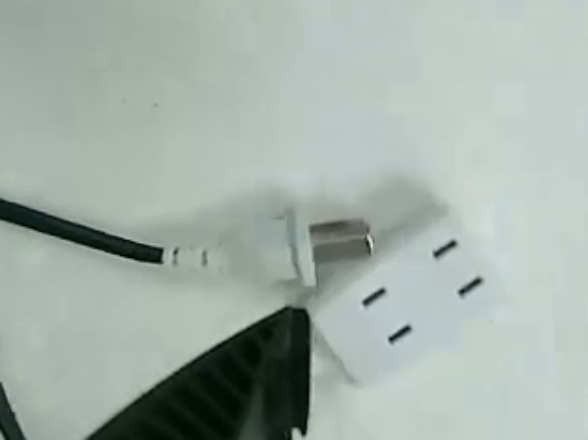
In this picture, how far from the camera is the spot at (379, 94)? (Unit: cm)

Somewhere near 22.9 centimeters.

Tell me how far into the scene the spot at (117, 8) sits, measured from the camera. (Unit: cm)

Its depth is about 22.3 centimeters.

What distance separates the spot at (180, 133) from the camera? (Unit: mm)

228 millimeters.

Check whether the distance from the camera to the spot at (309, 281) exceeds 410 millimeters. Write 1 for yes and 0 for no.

0

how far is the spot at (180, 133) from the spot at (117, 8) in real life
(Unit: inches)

That's roughly 1.4 inches.

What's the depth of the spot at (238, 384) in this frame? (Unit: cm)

About 11.5 centimeters.

